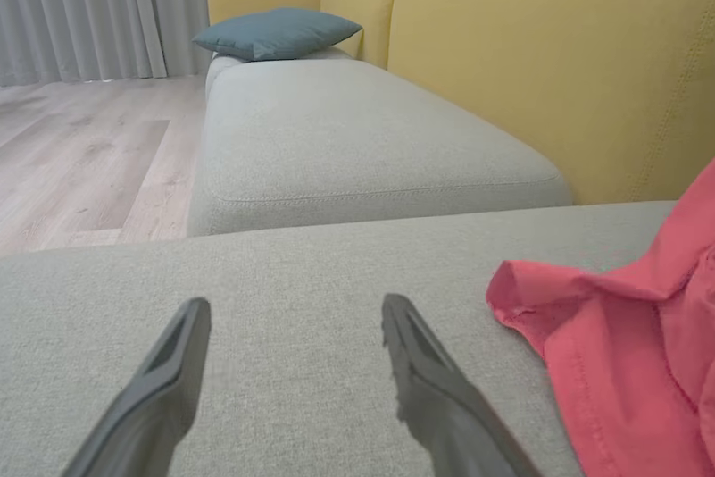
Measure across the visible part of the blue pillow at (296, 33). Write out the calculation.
Actual size ≈ 65.0 cm
Edges: (194, 38), (361, 30)
Size in the image = √((361 - 194)² + (38 - 30)²) = 167 px
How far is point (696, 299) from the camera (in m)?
0.212
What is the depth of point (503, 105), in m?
0.832
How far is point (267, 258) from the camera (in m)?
0.366
